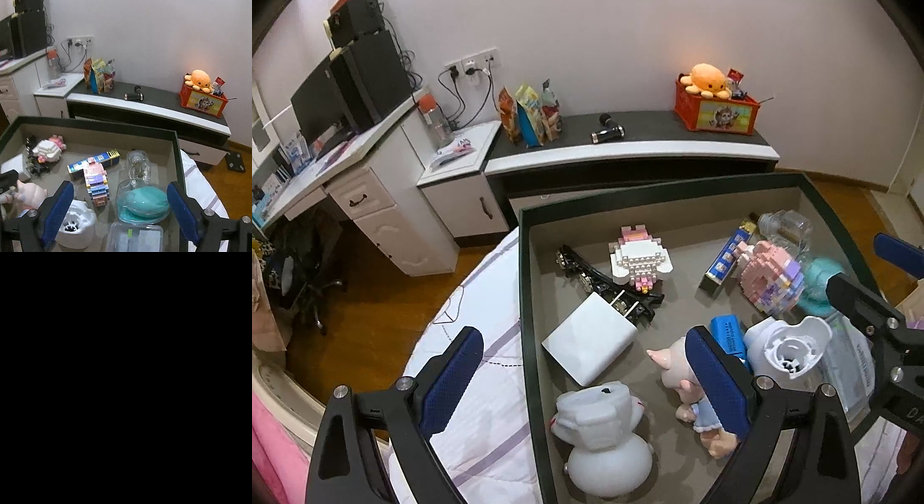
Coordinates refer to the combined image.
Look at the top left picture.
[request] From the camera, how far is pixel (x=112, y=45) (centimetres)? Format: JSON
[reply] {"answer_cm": 99.5}
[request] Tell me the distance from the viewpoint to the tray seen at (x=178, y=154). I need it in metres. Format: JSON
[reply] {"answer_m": 0.181}
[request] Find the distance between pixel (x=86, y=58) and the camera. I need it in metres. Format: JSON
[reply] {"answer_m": 1.098}
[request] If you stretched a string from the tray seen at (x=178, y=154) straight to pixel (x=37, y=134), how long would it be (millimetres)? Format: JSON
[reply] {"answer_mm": 237}
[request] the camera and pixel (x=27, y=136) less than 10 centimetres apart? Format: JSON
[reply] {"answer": false}
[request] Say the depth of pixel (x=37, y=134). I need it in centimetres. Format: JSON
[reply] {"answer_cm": 23.2}
